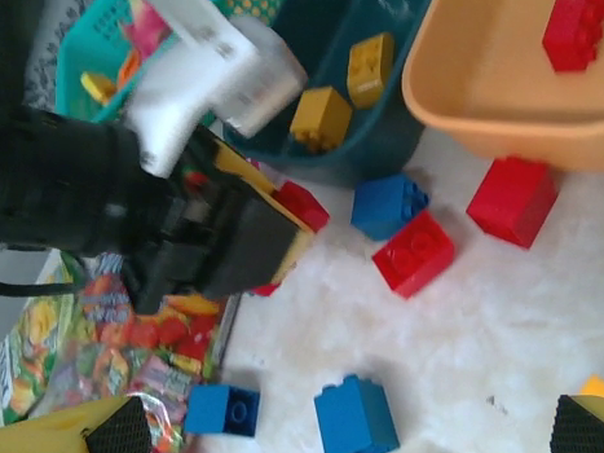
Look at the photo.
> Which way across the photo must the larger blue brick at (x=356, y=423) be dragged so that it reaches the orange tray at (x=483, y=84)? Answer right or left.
right
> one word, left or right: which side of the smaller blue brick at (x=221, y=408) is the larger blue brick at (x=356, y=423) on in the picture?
right
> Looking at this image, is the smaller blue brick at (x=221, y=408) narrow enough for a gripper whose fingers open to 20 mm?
No
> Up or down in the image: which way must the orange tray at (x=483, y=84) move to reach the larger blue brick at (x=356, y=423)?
down
